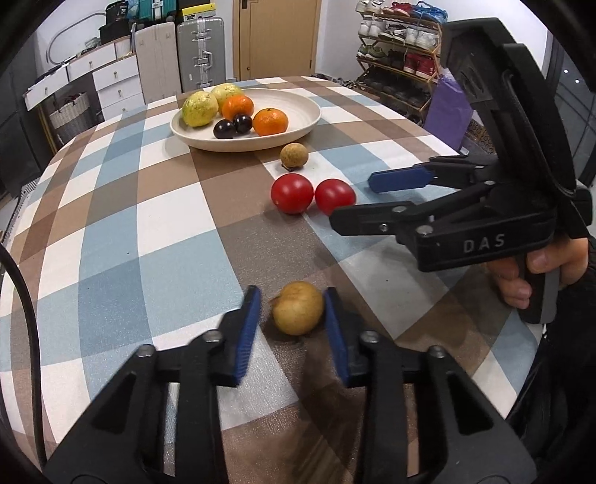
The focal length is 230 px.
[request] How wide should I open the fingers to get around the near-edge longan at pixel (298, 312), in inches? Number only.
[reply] 1.1
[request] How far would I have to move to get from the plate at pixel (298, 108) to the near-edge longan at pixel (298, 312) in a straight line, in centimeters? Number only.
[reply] 30.3
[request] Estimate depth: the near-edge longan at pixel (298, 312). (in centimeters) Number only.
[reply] 10.5
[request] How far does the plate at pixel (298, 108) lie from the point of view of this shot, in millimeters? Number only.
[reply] 307
